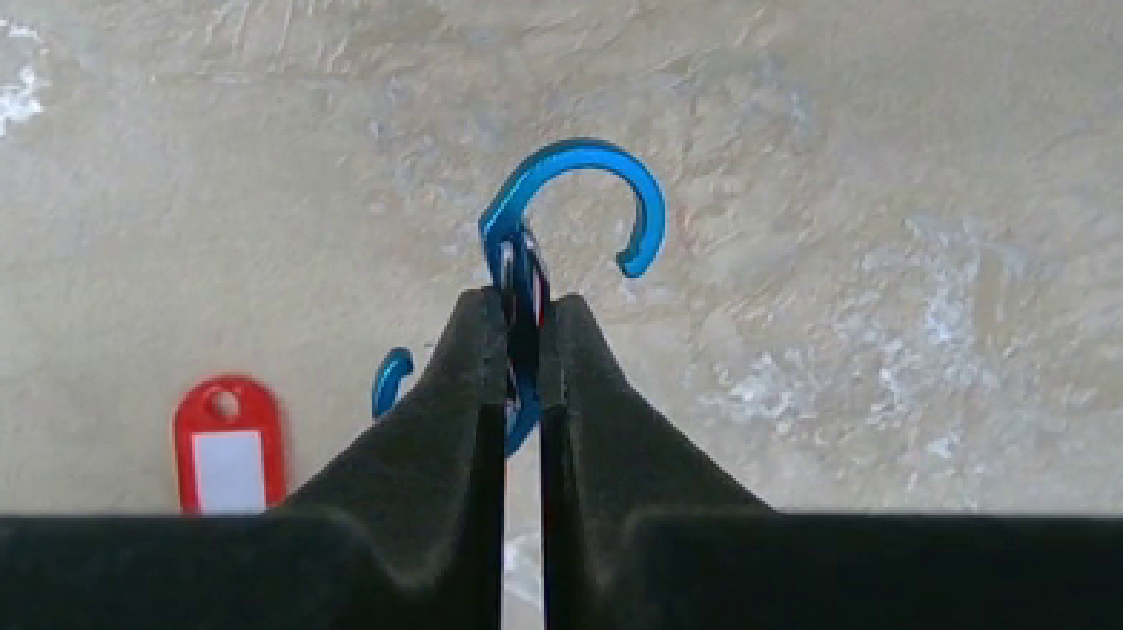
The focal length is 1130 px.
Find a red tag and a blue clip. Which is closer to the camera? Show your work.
Red tag: at (224, 428), depth ≈ 24.1 cm
Blue clip: at (519, 299), depth ≈ 14.5 cm
Comparison: 14.5 < 24.1
Answer: blue clip
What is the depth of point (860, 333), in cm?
24.0
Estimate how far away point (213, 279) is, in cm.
23.7
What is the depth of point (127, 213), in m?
0.235
